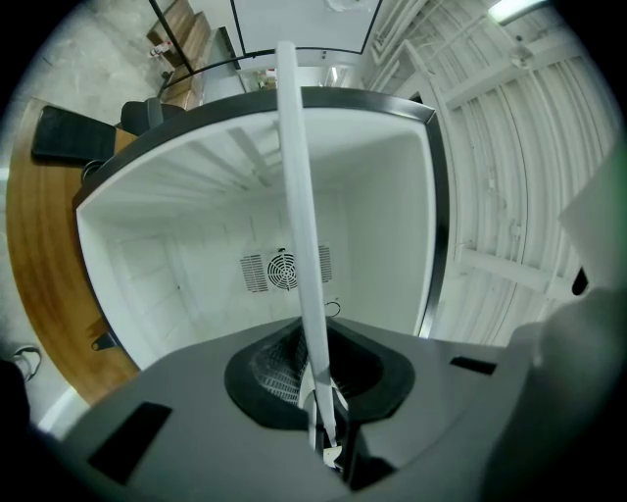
[request] How far back from the lens is point (352, 137)? Tell me briefly.
[reply] Estimated at 12.3 centimeters.
[request] So how far away from us is point (264, 282) in this picture? Tell me briefly.
[reply] About 31.0 centimeters.
[request] Judging from the image, how far is point (377, 282) from point (352, 137)? Answer in a sentence.
[reply] The distance is about 19.2 centimeters.
[request] What's the difference between how far point (359, 251) is and how far point (376, 258) is from the camera? Tell me briefly.
[reply] by 5.8 centimeters
[request] From the camera's point of view, which is nearer: point (243, 125) or point (361, 230)? Answer in a sentence.
[reply] The closer one is point (243, 125).
[request] What depth does the camera see point (377, 282) at? Answer in a sentence.
[reply] It's 21.1 centimeters away.
